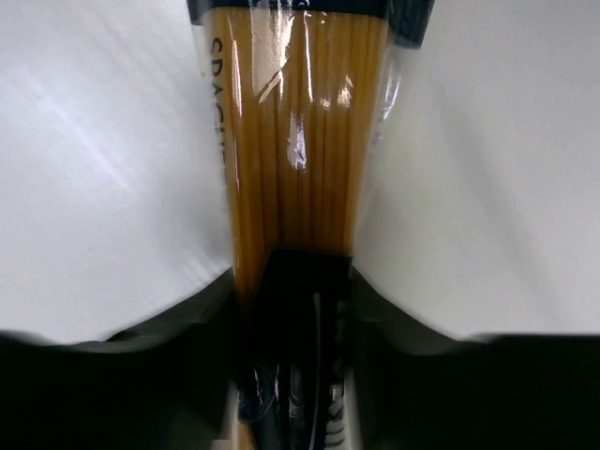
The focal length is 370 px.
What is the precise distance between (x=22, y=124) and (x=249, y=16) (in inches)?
3.86

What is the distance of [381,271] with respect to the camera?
0.170m

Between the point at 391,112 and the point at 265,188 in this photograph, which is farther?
the point at 391,112

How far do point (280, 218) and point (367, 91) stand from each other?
0.136 feet

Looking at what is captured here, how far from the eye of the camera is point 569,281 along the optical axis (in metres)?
0.186

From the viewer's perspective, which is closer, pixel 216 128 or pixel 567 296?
pixel 216 128

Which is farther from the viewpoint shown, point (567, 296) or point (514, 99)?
point (567, 296)

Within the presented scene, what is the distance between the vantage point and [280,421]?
0.117 m

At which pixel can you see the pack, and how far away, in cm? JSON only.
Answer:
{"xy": [295, 141], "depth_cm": 9.7}

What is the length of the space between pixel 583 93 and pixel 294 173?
0.441 ft

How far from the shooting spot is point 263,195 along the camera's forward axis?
0.102 meters

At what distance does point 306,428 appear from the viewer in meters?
0.118

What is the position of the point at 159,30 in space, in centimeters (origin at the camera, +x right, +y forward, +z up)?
(-5.0, 12.4, 6.5)

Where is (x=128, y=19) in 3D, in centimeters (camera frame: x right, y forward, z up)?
(-6.0, 12.1, 6.8)

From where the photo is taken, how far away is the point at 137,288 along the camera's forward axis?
0.516ft

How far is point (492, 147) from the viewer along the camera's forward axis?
15.5cm

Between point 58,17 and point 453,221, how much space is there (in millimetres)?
168

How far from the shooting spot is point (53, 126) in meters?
0.130
